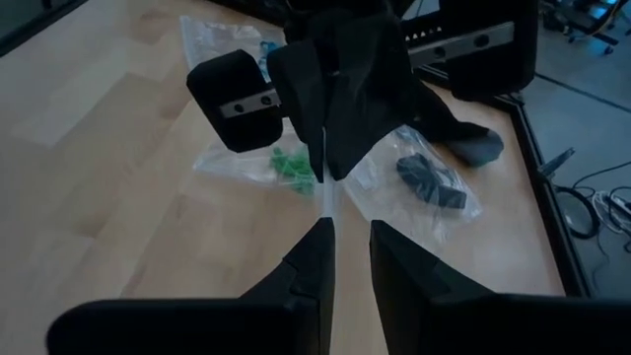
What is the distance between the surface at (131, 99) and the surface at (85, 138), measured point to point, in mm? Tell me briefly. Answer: Straight-line distance, the surface at (131, 99) to the surface at (85, 138): 73 millimetres.
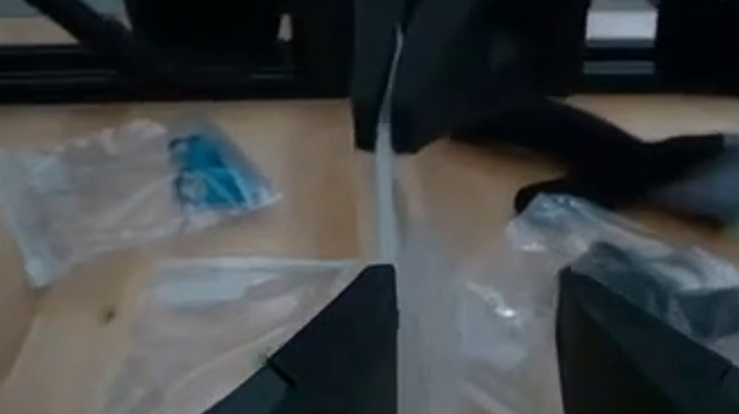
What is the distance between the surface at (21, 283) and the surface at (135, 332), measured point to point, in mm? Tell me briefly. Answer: Straight-line distance, the surface at (21, 283) to the surface at (135, 332): 82 millimetres.
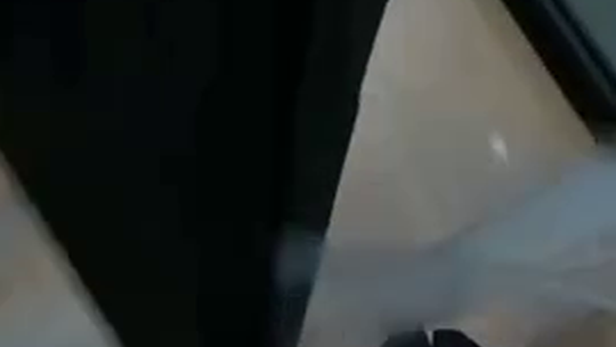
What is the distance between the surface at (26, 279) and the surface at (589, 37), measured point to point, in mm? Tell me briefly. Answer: Straight-line distance, the surface at (26, 279) to the surface at (589, 37): 284 millimetres.
